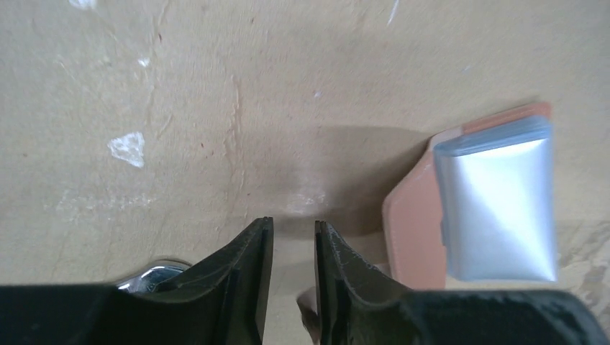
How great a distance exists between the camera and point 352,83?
0.168 m

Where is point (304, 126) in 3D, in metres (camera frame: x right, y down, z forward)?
(-0.003, -0.027, 0.168)

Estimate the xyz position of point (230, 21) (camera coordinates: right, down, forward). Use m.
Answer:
(-0.037, -0.073, 0.145)

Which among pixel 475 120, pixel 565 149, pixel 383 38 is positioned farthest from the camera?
pixel 565 149

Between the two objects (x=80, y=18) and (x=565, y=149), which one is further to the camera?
(x=565, y=149)

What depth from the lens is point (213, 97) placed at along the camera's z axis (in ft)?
0.501

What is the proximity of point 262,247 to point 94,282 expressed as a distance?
11.7 cm

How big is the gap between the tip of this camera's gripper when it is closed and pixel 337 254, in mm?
54

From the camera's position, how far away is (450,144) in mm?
183

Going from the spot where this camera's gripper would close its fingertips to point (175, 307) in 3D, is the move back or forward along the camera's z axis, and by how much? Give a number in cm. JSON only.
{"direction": "back", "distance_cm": 10.7}

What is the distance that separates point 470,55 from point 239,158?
14.6 cm

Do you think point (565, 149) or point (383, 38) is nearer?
point (383, 38)

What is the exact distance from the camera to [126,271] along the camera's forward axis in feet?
0.550

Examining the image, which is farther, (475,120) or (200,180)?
(475,120)

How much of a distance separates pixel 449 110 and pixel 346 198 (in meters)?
0.082

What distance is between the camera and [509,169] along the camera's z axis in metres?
0.176

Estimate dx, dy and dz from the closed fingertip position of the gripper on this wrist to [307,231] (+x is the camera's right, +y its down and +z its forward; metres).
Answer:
(0.007, 0.010, 0.039)

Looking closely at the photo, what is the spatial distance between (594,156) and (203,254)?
28.3 cm

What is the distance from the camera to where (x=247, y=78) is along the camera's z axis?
0.154 metres

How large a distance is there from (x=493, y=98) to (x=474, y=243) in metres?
0.092

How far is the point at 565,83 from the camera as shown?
7.94 inches

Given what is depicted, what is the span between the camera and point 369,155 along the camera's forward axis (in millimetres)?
183

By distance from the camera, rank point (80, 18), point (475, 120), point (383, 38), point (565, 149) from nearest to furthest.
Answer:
point (80, 18) → point (383, 38) → point (475, 120) → point (565, 149)

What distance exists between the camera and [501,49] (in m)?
0.183

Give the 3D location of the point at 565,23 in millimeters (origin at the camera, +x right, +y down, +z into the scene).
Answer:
(157, -93, 188)

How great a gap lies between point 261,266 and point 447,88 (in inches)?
5.83

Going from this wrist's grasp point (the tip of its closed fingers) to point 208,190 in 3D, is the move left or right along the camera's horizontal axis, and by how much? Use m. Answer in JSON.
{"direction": "left", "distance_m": 0.046}
